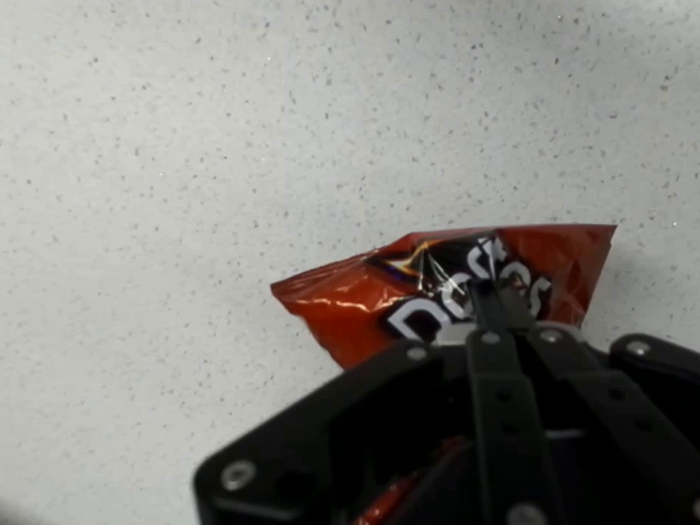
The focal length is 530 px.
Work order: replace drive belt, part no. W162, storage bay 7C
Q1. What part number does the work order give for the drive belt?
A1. W162

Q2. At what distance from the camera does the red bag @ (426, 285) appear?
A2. 16.0 cm

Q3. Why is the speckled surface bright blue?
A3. The speckled surface isn't blue; it is a pale grey or off-white.

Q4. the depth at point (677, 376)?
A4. 10.5 cm

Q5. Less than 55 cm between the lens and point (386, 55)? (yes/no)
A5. yes

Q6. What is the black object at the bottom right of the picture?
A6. A robotic gripper

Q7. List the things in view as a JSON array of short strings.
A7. ["red Doritos bag", "black gripper", "pale speckled surface"]

